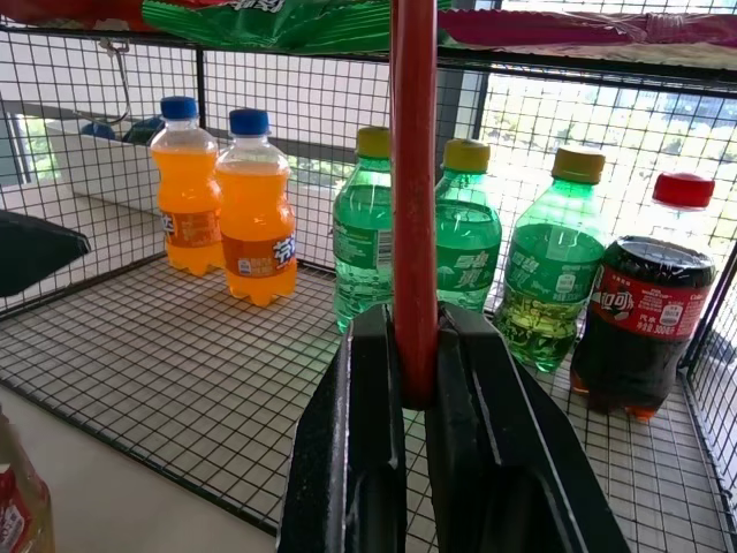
The cap at (579, 164) has a width of 3 cm.
